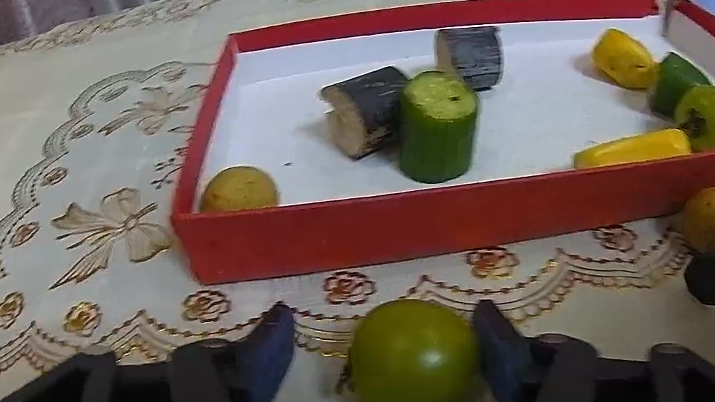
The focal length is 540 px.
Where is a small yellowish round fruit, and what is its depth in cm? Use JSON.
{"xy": [238, 190], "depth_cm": 19.7}
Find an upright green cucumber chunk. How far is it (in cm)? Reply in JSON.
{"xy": [438, 127], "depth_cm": 21.7}
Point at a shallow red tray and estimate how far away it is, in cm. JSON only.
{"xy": [460, 221], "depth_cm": 18.8}
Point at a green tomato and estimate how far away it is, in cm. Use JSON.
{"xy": [708, 116], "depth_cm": 22.0}
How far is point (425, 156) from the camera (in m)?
0.225
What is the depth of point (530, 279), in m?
0.187
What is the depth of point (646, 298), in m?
0.173
